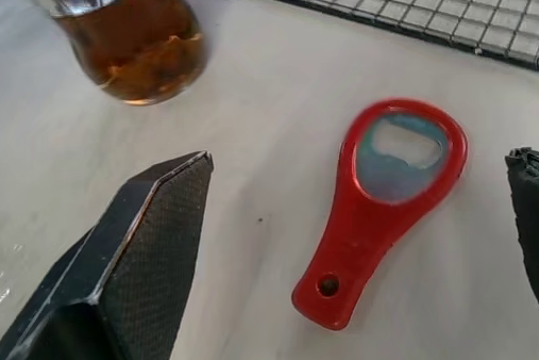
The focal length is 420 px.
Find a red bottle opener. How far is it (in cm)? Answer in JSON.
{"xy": [384, 194], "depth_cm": 14.4}
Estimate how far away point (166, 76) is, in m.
0.188
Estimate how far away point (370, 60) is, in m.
0.188
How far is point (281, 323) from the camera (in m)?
0.130
